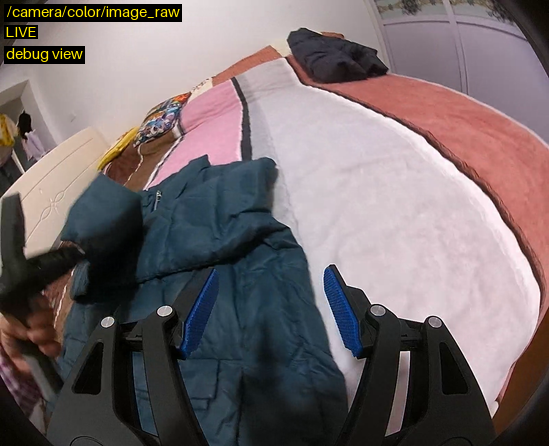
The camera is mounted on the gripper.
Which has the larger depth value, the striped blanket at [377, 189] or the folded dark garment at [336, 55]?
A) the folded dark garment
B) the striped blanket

A

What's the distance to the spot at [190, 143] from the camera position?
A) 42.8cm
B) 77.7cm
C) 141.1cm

B

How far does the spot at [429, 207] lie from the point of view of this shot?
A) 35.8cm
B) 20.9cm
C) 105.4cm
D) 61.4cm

B

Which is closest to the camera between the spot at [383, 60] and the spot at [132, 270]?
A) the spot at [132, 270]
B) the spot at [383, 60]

A

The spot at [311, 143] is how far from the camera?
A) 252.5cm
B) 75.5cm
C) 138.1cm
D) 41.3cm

D

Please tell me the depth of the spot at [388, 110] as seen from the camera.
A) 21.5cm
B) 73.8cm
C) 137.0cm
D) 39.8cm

D

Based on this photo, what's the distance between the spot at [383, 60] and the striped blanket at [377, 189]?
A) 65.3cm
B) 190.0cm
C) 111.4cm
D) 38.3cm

B

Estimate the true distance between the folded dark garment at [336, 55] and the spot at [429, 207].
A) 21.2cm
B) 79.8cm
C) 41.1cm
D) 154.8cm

B

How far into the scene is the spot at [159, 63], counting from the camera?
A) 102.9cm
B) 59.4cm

A

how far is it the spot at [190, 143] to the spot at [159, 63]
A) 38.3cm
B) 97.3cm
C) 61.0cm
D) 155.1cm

B

